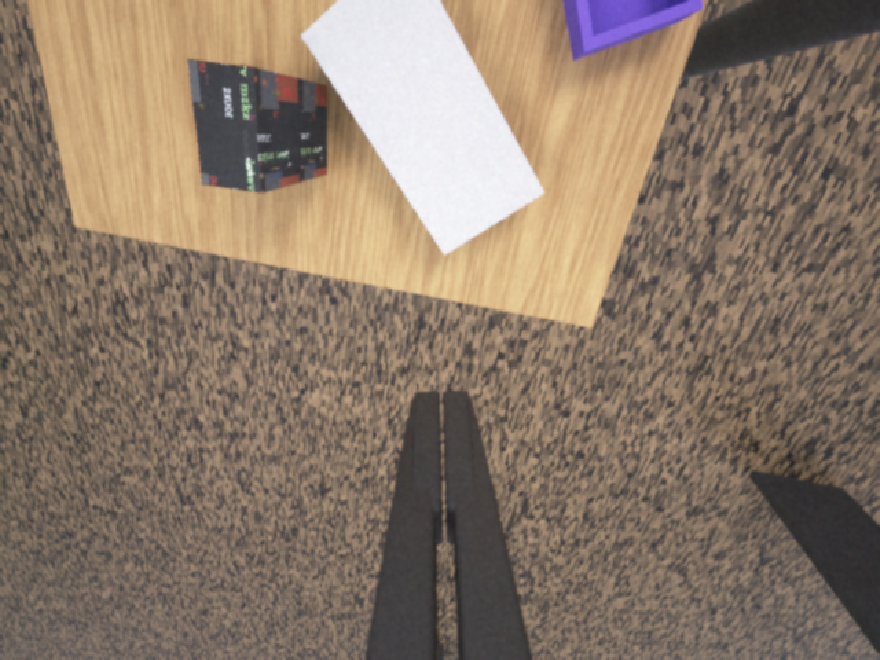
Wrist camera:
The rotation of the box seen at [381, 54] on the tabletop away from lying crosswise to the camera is 56 degrees.
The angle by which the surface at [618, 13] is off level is 0 degrees.
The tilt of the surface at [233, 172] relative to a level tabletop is 0 degrees.
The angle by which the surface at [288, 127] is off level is 90 degrees.
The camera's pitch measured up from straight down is 26 degrees.
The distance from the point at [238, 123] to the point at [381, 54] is 130 millimetres.
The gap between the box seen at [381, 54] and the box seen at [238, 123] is 22 millimetres.
